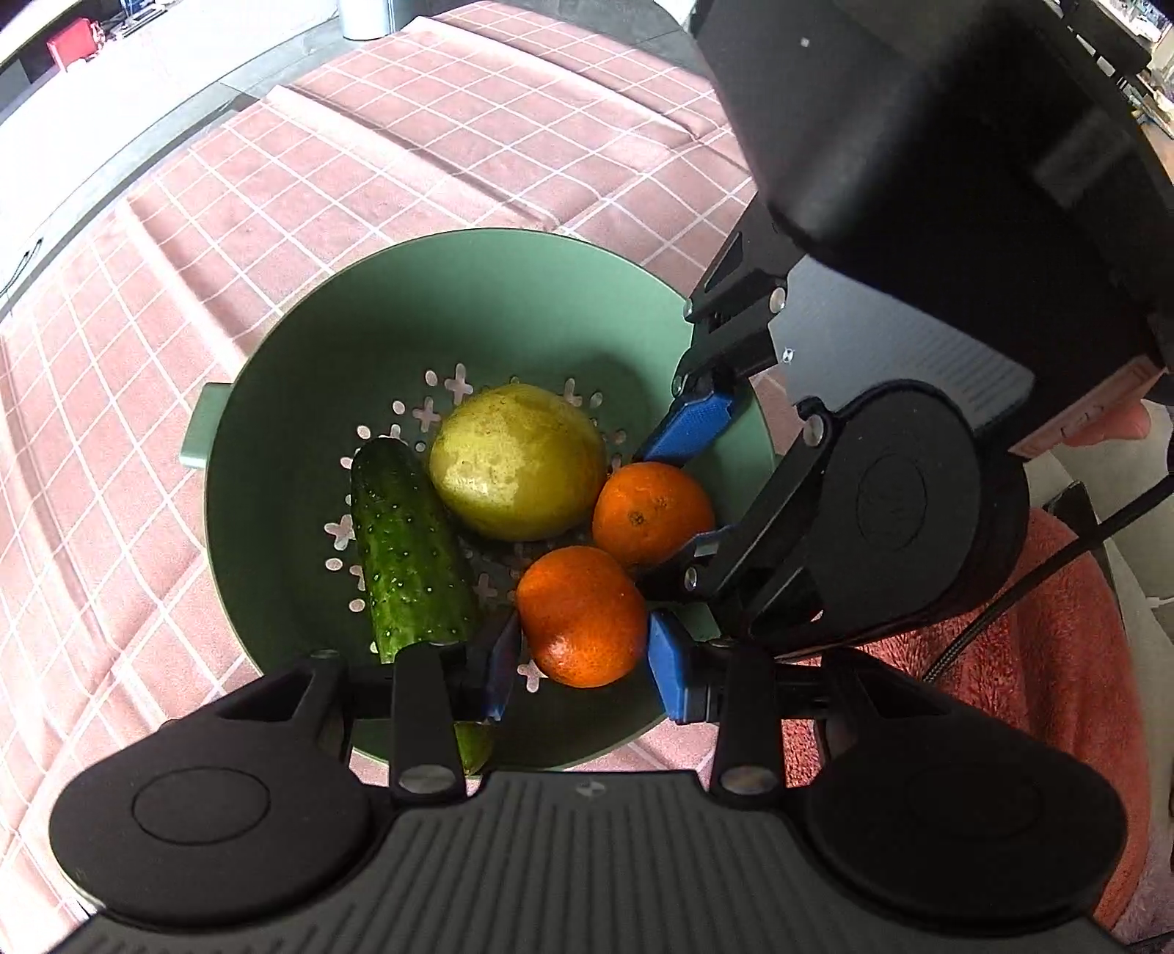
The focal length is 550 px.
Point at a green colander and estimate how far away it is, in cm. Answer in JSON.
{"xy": [308, 410], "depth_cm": 19.2}
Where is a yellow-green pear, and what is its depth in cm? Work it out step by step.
Location: (517, 461)
Edge pixels: (485, 536), (549, 391)
Apparent size = √((549 - 485)² + (536 - 391)²) = 158 px
Physical size ≈ 5.6 cm
Distance from the camera = focal length × physical size / apparent size = 550 × 5.6 / 158 = 19.5 cm
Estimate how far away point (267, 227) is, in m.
0.276
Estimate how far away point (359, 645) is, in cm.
19.3
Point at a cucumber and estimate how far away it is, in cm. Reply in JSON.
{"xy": [408, 551], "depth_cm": 16.5}
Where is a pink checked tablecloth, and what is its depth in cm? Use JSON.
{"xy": [439, 147], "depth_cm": 31.3}
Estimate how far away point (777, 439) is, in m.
0.265
